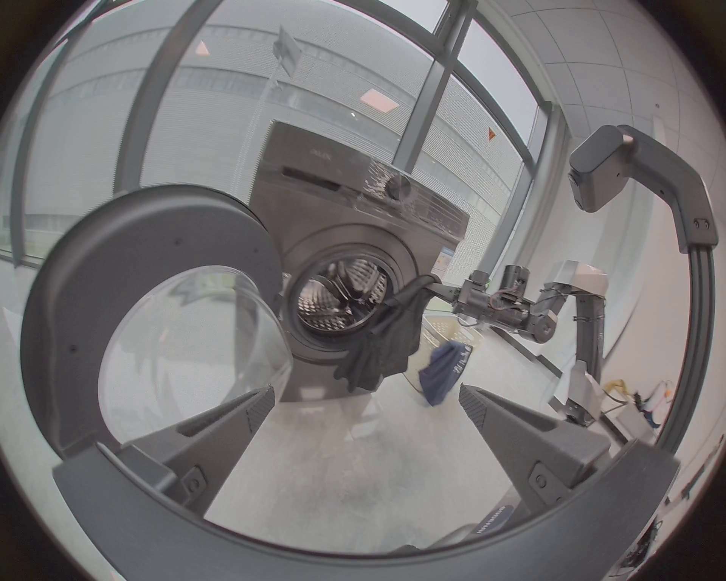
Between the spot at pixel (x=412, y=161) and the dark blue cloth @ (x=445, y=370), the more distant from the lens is the spot at pixel (x=412, y=161).
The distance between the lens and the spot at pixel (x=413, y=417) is seven hundred ninety-two millimetres.
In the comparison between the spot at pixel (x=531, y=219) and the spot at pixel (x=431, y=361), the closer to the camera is the spot at pixel (x=431, y=361).
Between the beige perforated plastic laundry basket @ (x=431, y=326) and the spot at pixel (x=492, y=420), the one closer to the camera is the spot at pixel (x=492, y=420).
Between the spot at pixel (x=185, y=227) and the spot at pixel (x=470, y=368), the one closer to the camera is the spot at pixel (x=185, y=227).
